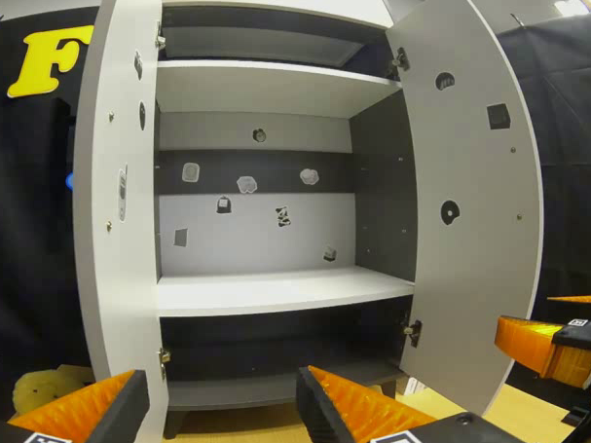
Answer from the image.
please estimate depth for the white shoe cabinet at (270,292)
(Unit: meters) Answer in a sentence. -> Relative to the camera, the white shoe cabinet at (270,292) sits at a depth of 0.522m.
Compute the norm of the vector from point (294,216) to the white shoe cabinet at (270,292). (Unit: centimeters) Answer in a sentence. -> In the real scene, point (294,216) and the white shoe cabinet at (270,292) are separated by 27.8cm, point to point.
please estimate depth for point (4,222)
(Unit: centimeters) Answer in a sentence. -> From where the picture was taken, point (4,222) is about 55.1cm away.
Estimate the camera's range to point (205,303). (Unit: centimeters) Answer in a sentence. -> Point (205,303) is at a depth of 44.8cm.
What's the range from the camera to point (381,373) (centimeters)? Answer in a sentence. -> Seen from the camera, point (381,373) lies at a depth of 52.0cm.
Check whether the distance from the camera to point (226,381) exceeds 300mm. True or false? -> true
